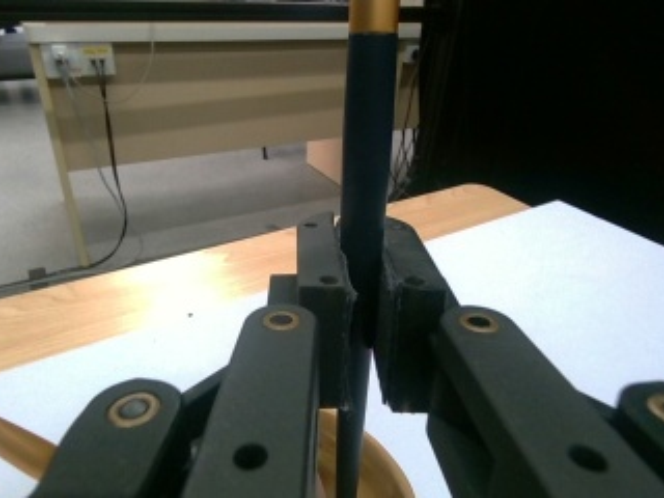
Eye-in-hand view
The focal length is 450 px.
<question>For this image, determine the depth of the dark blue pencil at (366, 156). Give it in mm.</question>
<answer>86</answer>
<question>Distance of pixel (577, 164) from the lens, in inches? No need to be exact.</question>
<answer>37</answer>
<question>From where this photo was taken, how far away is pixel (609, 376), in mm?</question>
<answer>273</answer>
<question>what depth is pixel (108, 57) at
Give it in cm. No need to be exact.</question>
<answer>117</answer>
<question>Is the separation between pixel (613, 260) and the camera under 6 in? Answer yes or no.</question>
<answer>No.</answer>
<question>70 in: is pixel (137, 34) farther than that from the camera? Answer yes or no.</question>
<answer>No.</answer>
